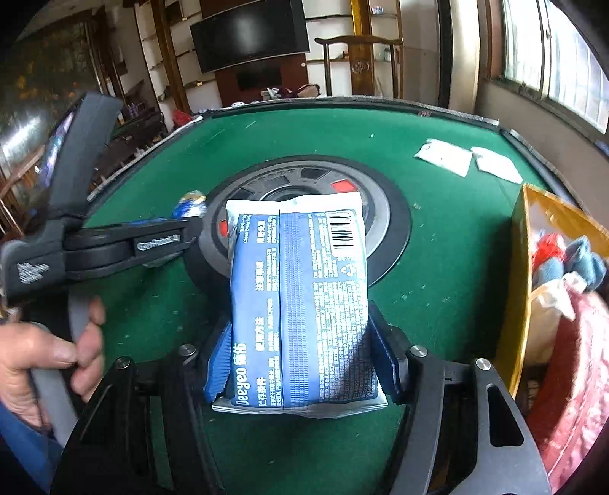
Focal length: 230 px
[INFO] measured depth of the point at (150,140) (centimeters): 166.3
[INFO] distance camera to the point at (329,339) (centimeters): 10.2
[INFO] the point at (185,107) distance from lens (centimeters): 252.7
[INFO] measured depth of the point at (238,363) (centimeters): 9.5
[INFO] the point at (122,118) distance to camera (centimeters): 242.6
[INFO] the point at (321,399) depth from viewpoint (centimeters): 9.1
[INFO] the point at (345,168) camera depth (centimeters): 26.3
